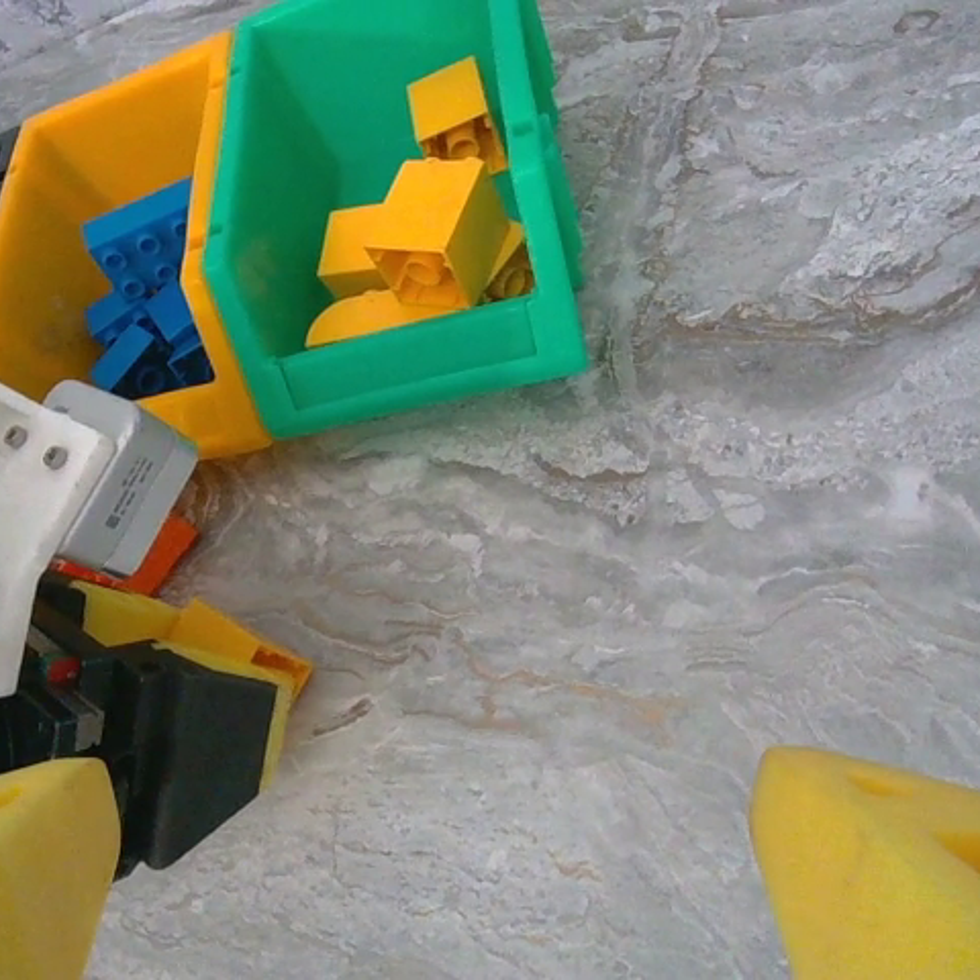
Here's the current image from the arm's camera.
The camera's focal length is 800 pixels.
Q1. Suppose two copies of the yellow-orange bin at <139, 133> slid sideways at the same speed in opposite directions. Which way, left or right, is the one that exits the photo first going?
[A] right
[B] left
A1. B

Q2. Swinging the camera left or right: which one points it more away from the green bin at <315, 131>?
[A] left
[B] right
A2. B

